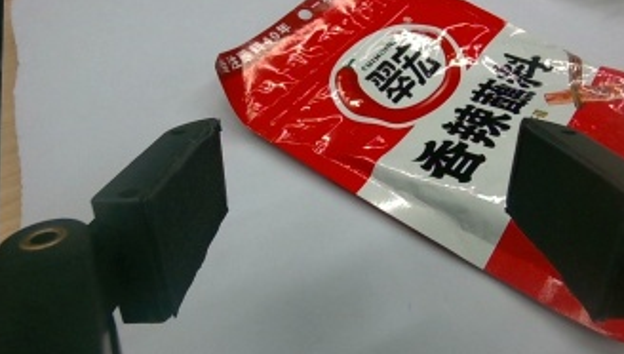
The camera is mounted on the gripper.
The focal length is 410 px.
- Estimate how far from the lens point 385,109 is. Measure in m. Roughly is fine.
- 0.20 metres.
- Along the viewing direction, how far away is point 210,225 (m)? Roughly is fine.
- 0.10 metres.
- How much further from the camera does point 293,299 appear to be than point 35,254 (m)? Roughly is fine.
- 0.09 metres.
